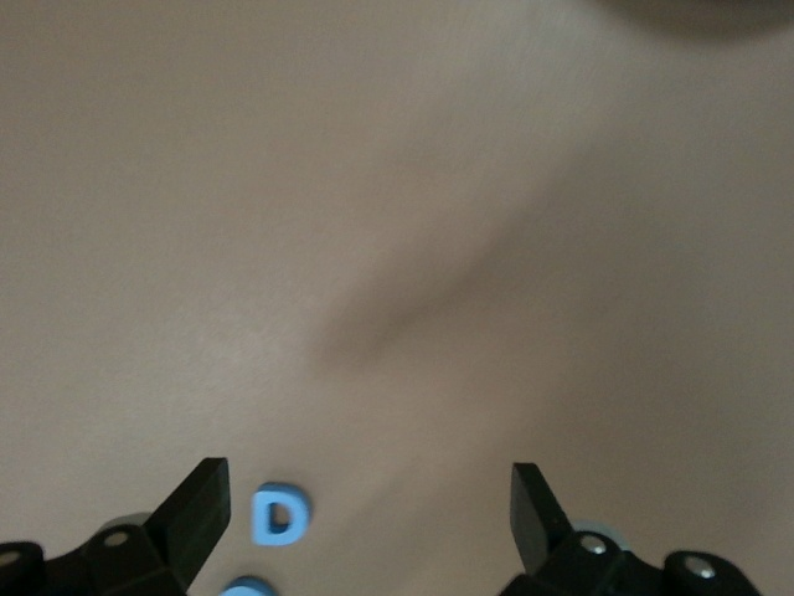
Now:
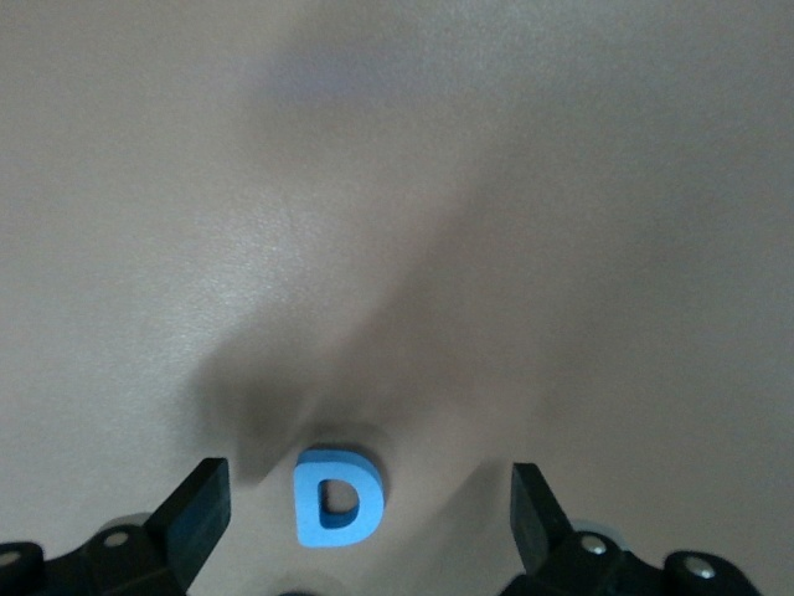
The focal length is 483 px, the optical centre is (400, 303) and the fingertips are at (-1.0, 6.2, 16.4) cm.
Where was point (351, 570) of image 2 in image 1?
[286, 562]
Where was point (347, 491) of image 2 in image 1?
[285, 511]
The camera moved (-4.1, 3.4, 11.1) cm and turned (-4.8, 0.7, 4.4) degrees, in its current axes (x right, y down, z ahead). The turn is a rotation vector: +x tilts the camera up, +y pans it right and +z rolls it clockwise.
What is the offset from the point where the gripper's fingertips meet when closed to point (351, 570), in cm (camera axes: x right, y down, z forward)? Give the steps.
Same point in image 1: (286, 562)
Lens distortion: too large to triangulate
Depth ≈ 16.7 cm
Right of the camera = (x − centre x) × depth / focal length = (351 − 400) × 16.7 / 483 = -1.7 cm
Down from the camera = (y − centre y) × depth / focal length = (570 − 303) × 16.7 / 483 = 9.2 cm
Offset = (right, down, depth) − fingertips = (-1.7, 9.2, 16.7) − (-1.0, 6.2, 16.4) = (-0.7, 3.0, 0.3) cm
If I closed now, would that point be between the fingertips? no
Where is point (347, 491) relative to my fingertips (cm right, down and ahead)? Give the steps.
Same point in image 1: (285, 511)
Lens distortion: small
With the camera's turn undone = (285, 511) rotated by (4.8, -0.7, -4.4) degrees = (297, 473)
Parallax in x = 297 − 347 = -50 px
Pixels from centre = 297 − 400 = -103 px
Depth = (focal length × move right − pixels from centre × move ahead) / parallax = (483 × (-4.1) − (-103) × 11.1) / (-50) = (-1980.3 − (-1143.3)) / (-50) = -837 / (-50) = 16.7 cm
Right of the camera = (x − centre x) × depth / focal length = (347 − 400) × 16.7 / 483 = -1.8 cm
Down from the camera = (y − centre y) × depth / focal length = (491 − 303) × 16.7 / 483 = 6.5 cm
Offset = (right, down, depth) − fingertips = (-1.8, 6.5, 16.7) − (-1.0, 6.2, 16.4) = (-0.8, 0.3, 0.3) cm
If I closed now, would that point be between the fingertips? yes
